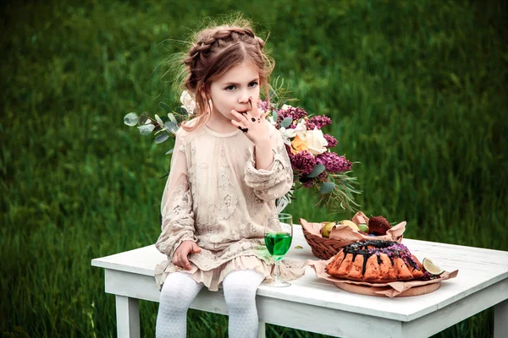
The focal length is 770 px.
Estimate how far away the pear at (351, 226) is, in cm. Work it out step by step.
Edges: (340, 221), (360, 230)
True size ≈ 8.8 cm
Apparent size = √((360 - 340)² + (230 - 221)²) = 22 px
Distance = focal length · true size / apparent size = 770 · 8.8 / 22 = 308.0 cm
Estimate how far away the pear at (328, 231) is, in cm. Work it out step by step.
Edges: (331, 221), (323, 237)
True size ≈ 7.2 cm
Apparent size = √((331 - 323)² + (237 - 221)²) = 18 px
Distance = focal length · true size / apparent size = 770 · 7.2 / 18 = 308.0 cm
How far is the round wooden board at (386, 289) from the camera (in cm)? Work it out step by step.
Edges: (337, 287), (440, 286)
True size ≈ 36.1 cm
Apparent size = √((440 - 337)² + (287 - 286)²) = 103 px
Distance = focal length · true size / apparent size = 770 · 36.1 / 103 = 269.9 cm
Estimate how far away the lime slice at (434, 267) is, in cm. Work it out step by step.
Edges: (423, 259), (441, 274)
True size ≈ 8.6 cm
Apparent size = √((441 - 423)² + (274 - 259)²) = 23 px
Distance = focal length · true size / apparent size = 770 · 8.6 / 23 = 287.9 cm
